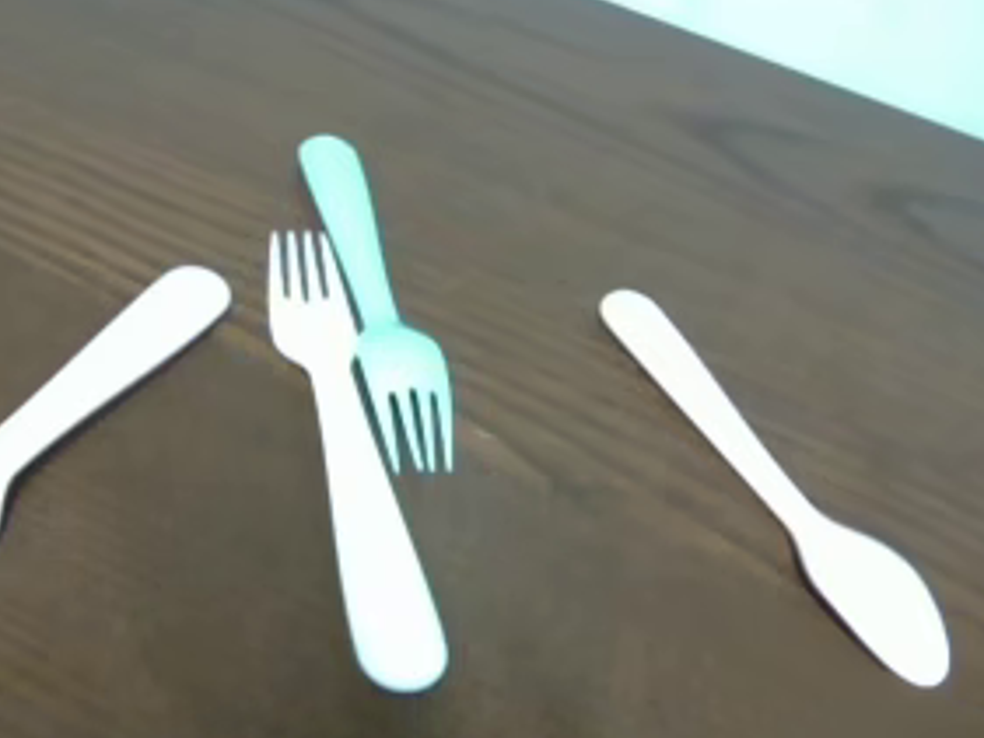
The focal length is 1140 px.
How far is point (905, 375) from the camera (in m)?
0.400
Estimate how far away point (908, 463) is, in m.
0.368
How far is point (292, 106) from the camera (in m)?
0.442
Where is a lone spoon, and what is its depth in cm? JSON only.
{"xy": [779, 487], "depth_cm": 34.1}
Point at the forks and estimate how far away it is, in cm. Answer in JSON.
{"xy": [358, 470], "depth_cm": 30.9}
